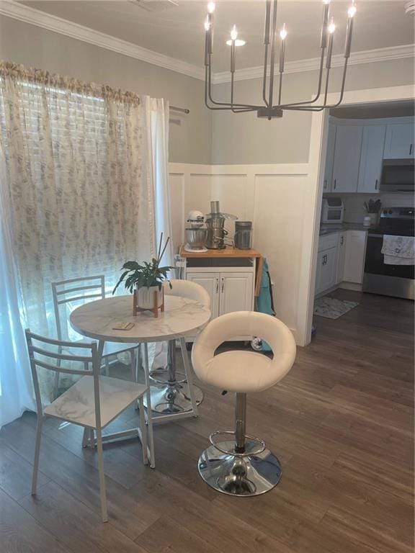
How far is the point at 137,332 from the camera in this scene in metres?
2.13

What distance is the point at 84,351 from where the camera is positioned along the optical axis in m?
3.29

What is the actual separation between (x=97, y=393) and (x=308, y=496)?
1227mm

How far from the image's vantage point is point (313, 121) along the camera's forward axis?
11.6 ft

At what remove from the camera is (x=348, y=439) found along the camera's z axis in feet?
8.45

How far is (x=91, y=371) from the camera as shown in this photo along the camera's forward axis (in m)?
1.90

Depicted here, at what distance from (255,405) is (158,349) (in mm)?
1074

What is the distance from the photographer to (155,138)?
3404mm

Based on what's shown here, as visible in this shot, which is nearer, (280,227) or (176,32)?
(176,32)

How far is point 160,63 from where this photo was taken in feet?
11.4

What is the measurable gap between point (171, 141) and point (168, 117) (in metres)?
0.25

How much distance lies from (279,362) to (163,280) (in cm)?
103

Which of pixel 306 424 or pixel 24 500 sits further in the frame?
pixel 306 424

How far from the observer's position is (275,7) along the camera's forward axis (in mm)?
1527

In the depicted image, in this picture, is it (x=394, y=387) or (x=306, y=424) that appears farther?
(x=394, y=387)

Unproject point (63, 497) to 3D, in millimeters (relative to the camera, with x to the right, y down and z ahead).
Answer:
(-737, 1130, 2059)

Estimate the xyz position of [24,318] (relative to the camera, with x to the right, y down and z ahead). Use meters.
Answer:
(-1.24, 0.29, 2.73)

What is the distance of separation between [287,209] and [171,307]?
1820 mm

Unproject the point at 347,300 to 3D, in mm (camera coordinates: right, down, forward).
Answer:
(1942, 335, 5594)

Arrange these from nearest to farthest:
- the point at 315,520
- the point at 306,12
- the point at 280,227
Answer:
1. the point at 315,520
2. the point at 306,12
3. the point at 280,227

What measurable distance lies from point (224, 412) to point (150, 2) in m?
2.64

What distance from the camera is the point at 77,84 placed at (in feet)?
9.13

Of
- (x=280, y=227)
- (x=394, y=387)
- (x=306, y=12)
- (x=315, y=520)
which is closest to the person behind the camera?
(x=315, y=520)
